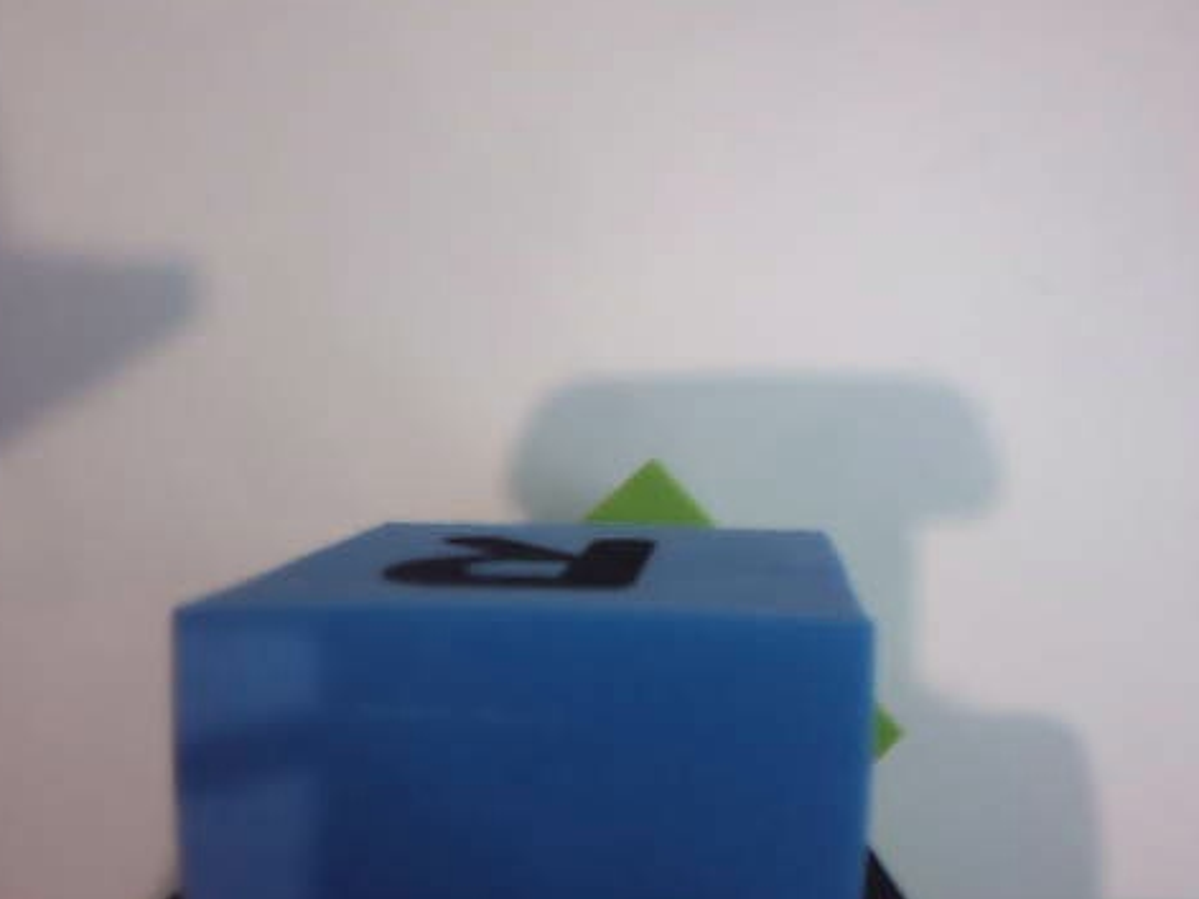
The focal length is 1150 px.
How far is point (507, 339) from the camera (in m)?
0.217
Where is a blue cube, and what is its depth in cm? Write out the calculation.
Location: (505, 765)
Opposite edges: (179, 766), (869, 766)
Size in the image = 869 - 179 = 690 px
Actual size: about 4.9 cm
Distance = focal length * actual size / size in the image = 1150 * 4.9 / 690 = 8.2 cm
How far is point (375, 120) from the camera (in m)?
0.230
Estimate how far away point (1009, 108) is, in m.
0.223
